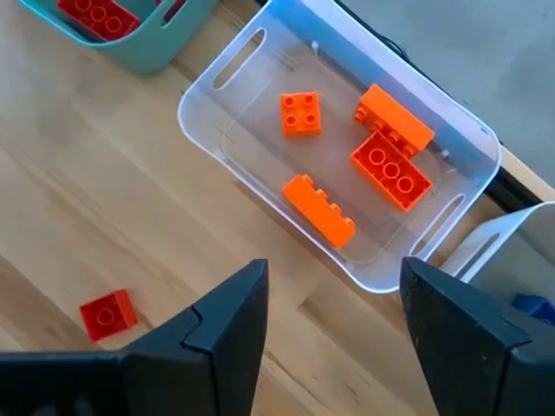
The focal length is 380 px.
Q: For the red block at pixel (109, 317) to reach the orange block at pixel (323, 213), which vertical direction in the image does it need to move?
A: Up.
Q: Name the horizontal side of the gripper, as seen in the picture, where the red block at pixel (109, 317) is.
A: Left.
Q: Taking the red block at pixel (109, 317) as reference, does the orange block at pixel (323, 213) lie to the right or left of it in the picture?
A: Right.
